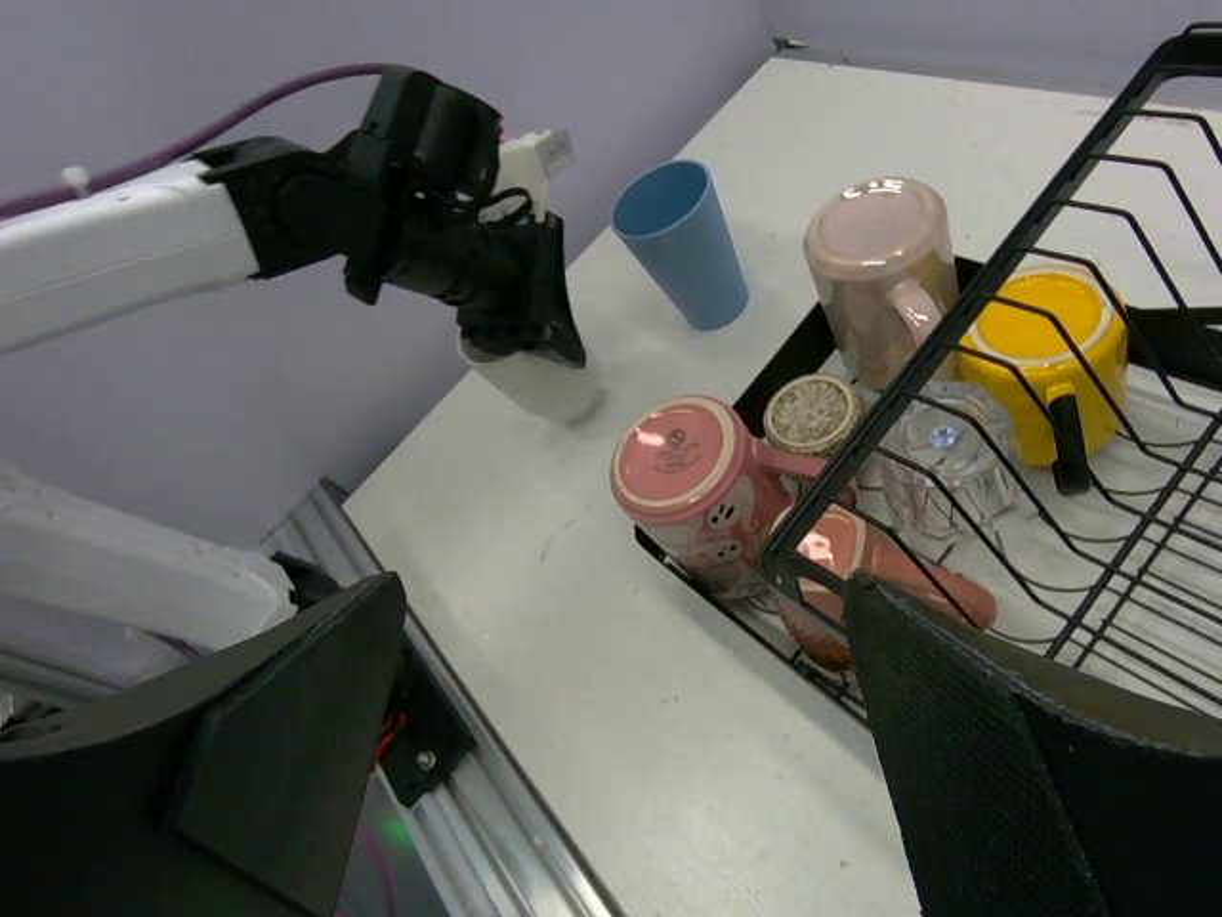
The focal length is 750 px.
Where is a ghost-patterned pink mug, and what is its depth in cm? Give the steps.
Location: (697, 482)
Edge pixels: (669, 554), (744, 425)
Apparent size = sqrt((744 - 669)^2 + (554 - 425)^2) = 149 px
Physical size: about 8.9 cm
Depth = focal length * physical size / apparent size = 750 * 8.9 / 149 = 44.8 cm
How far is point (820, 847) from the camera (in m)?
0.42
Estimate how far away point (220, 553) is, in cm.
48.0
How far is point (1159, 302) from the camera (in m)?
0.49
